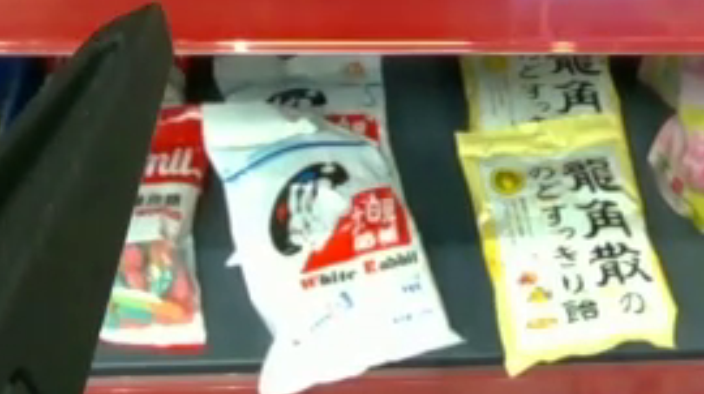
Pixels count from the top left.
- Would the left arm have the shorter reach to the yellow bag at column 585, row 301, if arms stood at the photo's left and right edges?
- No
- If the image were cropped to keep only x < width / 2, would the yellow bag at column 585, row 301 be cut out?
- Yes
